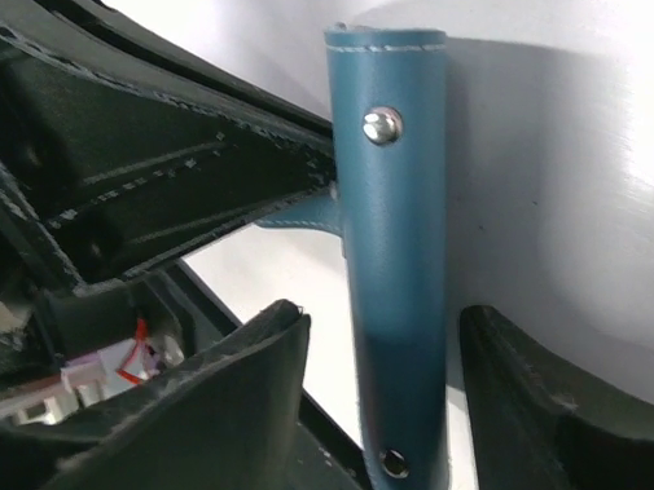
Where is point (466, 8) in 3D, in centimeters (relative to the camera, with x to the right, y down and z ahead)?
(3.2, -5.4, 12.5)

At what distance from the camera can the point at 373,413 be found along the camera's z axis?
12.0 centimetres

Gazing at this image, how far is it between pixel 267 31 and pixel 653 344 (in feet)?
0.524

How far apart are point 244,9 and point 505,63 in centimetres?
12.3

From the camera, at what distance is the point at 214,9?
230 mm

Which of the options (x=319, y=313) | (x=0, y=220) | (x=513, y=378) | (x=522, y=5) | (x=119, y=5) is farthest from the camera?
(x=119, y=5)

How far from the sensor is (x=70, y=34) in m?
0.136

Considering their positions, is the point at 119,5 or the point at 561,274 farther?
the point at 119,5

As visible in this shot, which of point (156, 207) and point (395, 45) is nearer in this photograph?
point (395, 45)

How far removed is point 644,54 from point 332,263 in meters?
0.132

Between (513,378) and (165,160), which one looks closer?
(513,378)

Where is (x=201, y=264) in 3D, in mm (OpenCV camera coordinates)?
(-71, 11, 330)

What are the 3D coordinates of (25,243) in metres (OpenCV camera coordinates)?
(-0.076, 0.000, 0.151)

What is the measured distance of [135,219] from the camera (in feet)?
0.532

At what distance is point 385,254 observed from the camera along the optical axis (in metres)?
0.104

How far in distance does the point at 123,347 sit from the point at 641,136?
434mm

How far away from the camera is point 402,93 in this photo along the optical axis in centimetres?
9.3

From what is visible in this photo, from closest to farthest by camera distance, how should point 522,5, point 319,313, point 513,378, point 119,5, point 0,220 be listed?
point 513,378 → point 522,5 → point 0,220 → point 319,313 → point 119,5

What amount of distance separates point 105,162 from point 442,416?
107mm

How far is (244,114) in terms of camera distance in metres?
0.150

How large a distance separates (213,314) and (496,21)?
25.7 centimetres

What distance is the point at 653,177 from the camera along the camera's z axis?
0.099 metres

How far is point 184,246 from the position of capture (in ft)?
0.536
